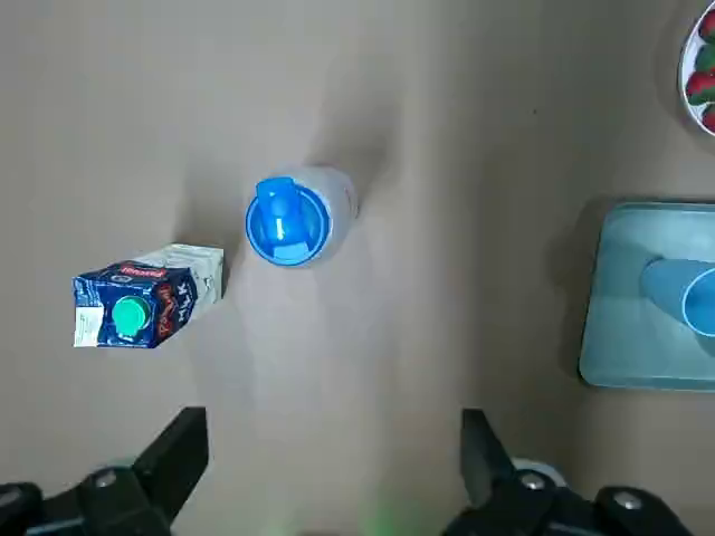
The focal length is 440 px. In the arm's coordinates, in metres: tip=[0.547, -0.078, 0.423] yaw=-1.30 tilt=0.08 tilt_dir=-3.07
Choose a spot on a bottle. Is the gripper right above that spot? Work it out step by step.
Bottle: at (302, 212)
Going straight down, the gripper lands at: (363, 247)
Error right in the image ~ -0.040 m
Error up in the image ~ 0.061 m
Image right, in the arm's axes = (cos(yaw), sin(yaw)) = (cos(-1.30), sin(-1.30)) = (0.267, -0.964)
Image up, in the arm's axes = (-sin(yaw), cos(yaw)) = (0.964, 0.267)
Move = error right * image right + error up * image up = -0.040 * (0.267, -0.964) + 0.061 * (0.964, 0.267) = (0.048, 0.055) m
Target = tip + move = (0.547, -0.078) + (0.048, 0.055) = (0.595, -0.023) m
Length of the move = sqrt(0.048**2 + 0.055**2) = 0.073 m
Lined up (within 0.02 m)? 0.073 >= 0.02, so no
